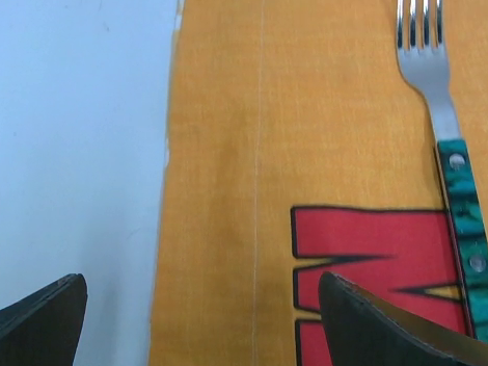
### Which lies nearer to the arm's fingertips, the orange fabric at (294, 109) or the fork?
the orange fabric

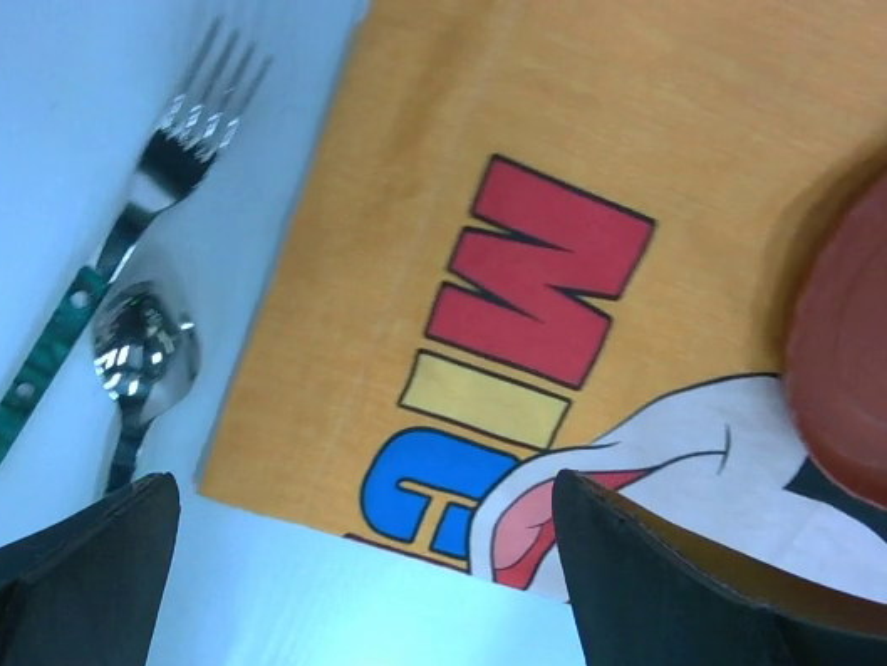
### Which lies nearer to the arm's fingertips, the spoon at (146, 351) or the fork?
the spoon

